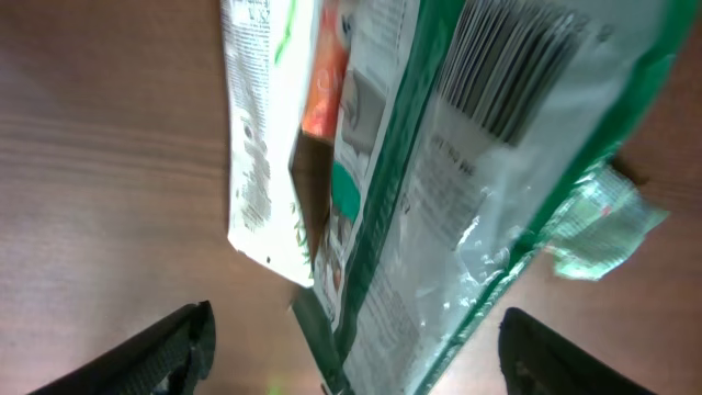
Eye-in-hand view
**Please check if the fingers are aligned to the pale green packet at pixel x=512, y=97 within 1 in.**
Nope

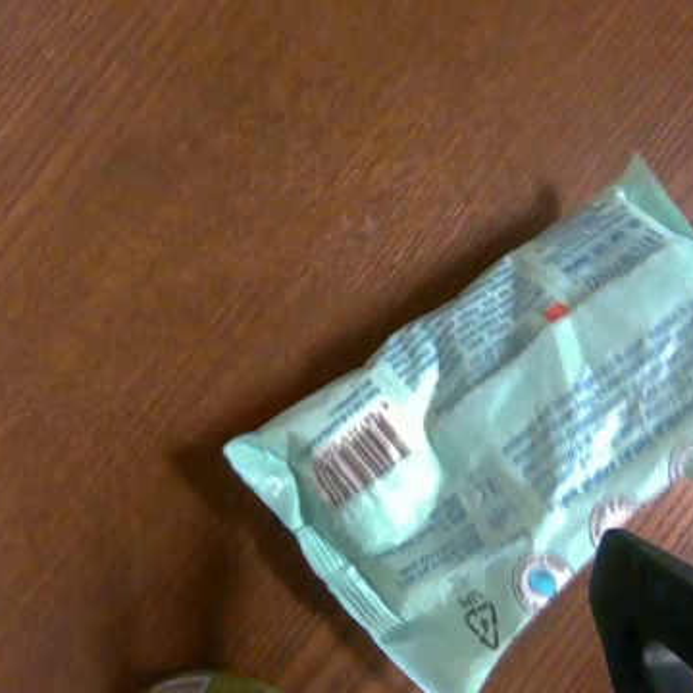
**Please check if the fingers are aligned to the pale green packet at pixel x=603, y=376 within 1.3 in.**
Nope

